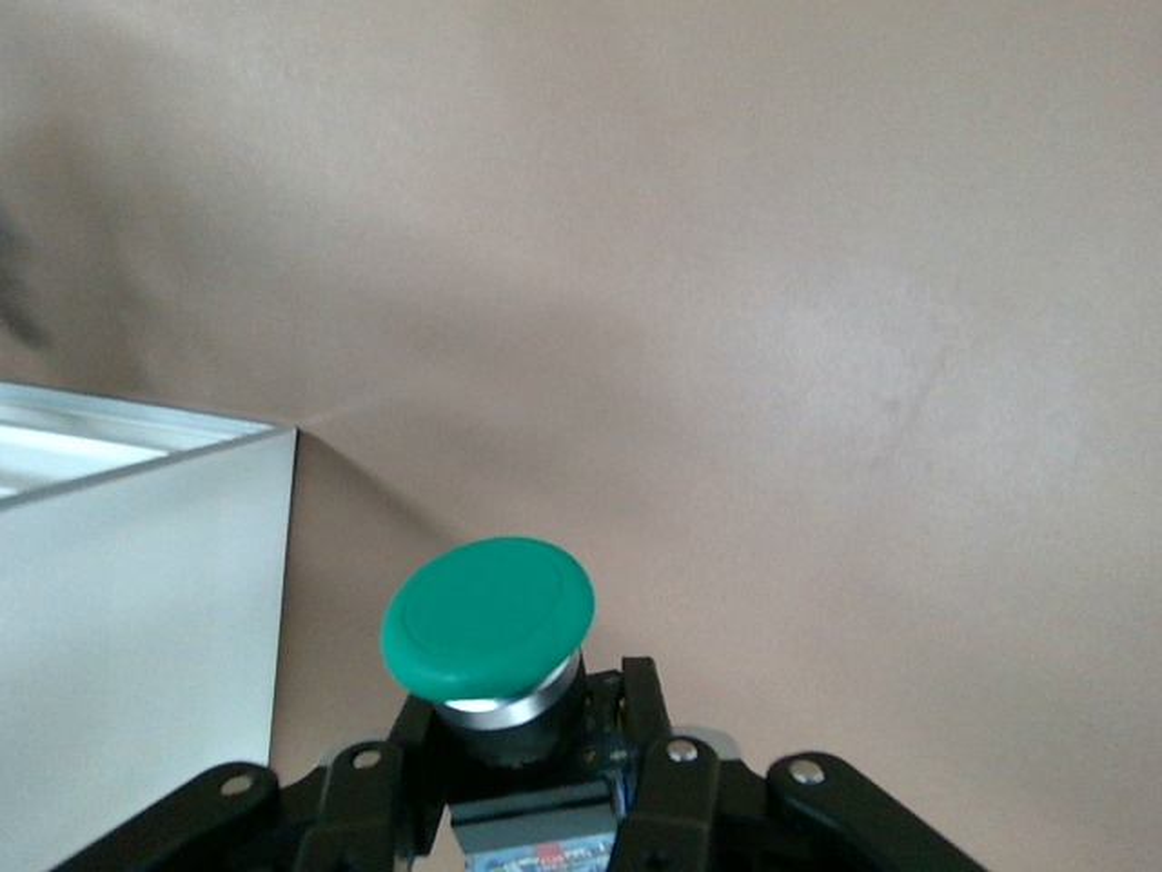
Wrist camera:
1. Measure the width of the green cap at (491, 616) from the image.
(A) 3.7 centimetres (B) 2.1 centimetres
A
